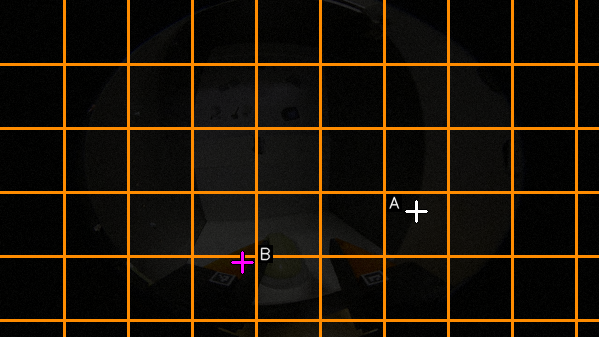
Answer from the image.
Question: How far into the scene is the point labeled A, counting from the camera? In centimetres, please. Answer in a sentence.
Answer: From the lens, the point labeled A is about 14.7 centimetres away.

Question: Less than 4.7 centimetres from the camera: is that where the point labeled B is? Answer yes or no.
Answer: no

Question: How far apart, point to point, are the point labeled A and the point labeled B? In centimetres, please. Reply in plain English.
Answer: Straight-line distance, the point labeled A to the point labeled B: 21.1 centimetres.

